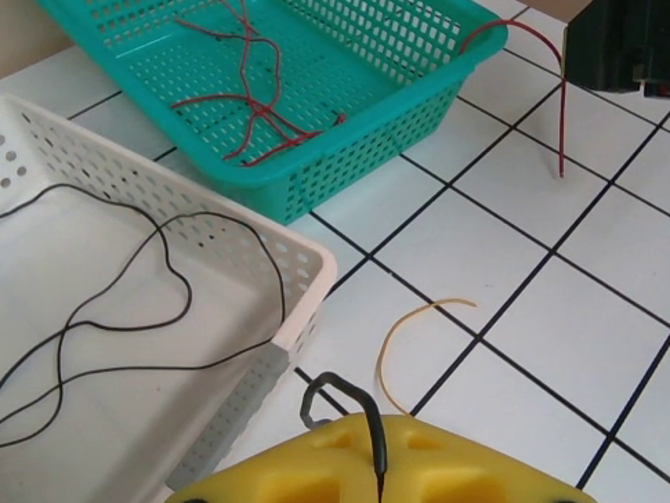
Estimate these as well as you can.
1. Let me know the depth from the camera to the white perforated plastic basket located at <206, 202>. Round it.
0.34 m, roughly.
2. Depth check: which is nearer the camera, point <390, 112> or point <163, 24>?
Point <390, 112>, by the look of it.
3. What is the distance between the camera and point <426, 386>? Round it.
It's roughly 0.35 m from the lens.
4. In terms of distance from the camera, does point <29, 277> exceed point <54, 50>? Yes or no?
No
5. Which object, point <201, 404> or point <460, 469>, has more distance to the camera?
Point <201, 404> is farther.
